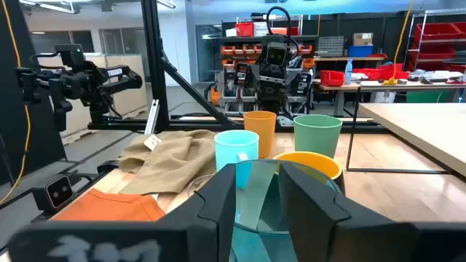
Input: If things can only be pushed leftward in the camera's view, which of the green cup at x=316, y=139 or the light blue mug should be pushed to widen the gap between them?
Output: The light blue mug
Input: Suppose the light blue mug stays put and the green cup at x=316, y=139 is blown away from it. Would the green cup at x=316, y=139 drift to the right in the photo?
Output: Yes
